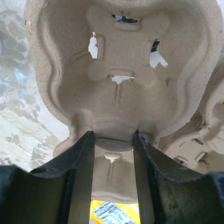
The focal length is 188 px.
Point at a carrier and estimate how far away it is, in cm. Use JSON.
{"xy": [122, 66], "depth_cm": 14.8}
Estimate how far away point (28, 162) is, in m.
0.374
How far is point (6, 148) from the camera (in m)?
0.366
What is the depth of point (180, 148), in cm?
28.2
